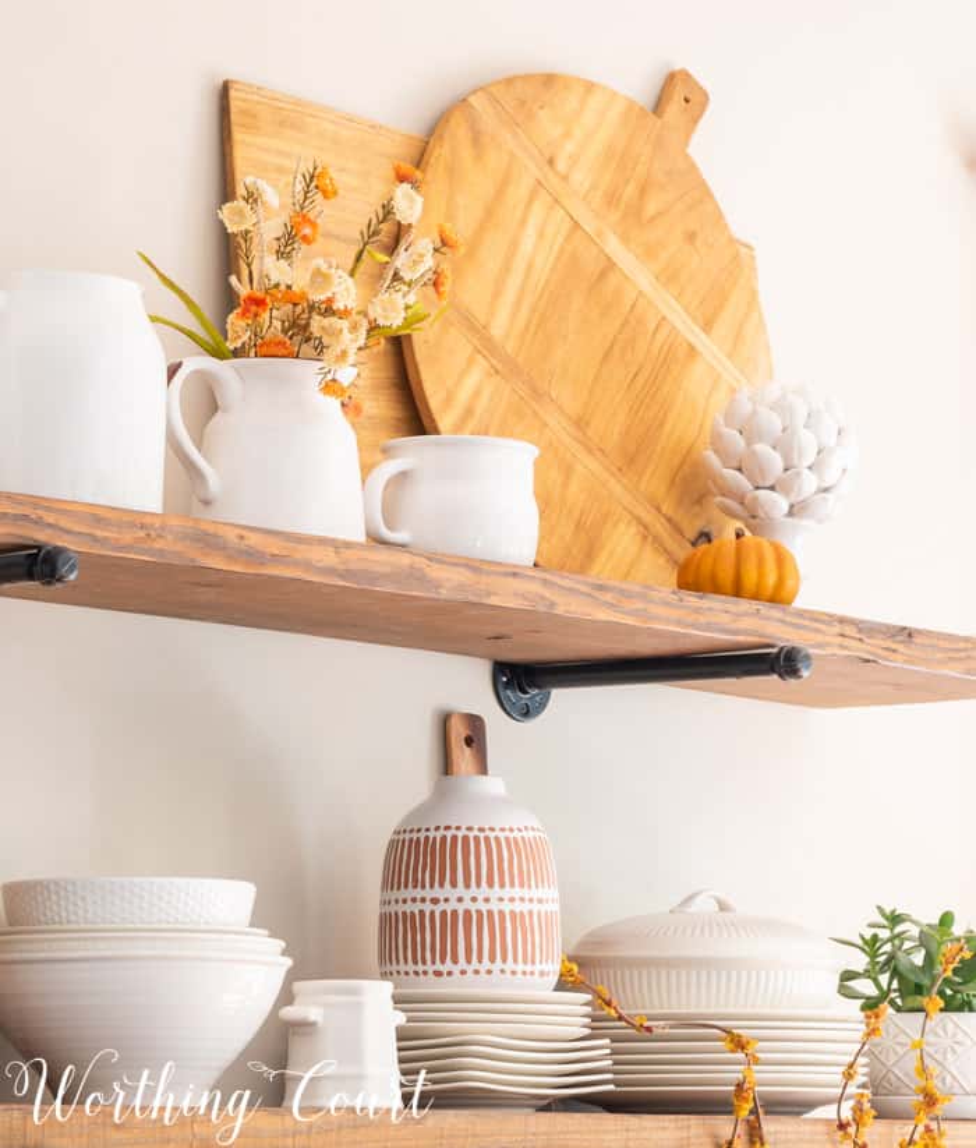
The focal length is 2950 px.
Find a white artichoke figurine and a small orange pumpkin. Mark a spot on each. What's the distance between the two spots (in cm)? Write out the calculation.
White artichoke figurine: pixel (780, 461), depth ≈ 303.0 cm
Small orange pumpkin: pixel (741, 568), depth ≈ 285.1 cm
Offset in the image plane ≈ 12.4 cm
Depth offset = 303.0 - 285.1 = 17.9 cm
Straight-line distance = √(offset in the image plane² + depth offset²) = √(12.4² + 17.9²) = 21.8 cm
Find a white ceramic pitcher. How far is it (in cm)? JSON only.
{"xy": [271, 448], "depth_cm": 256.5}
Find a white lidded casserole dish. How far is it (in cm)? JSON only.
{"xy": [710, 963], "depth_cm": 277.0}
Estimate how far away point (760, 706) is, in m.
3.228
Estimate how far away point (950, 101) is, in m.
3.659
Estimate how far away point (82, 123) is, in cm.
272.3
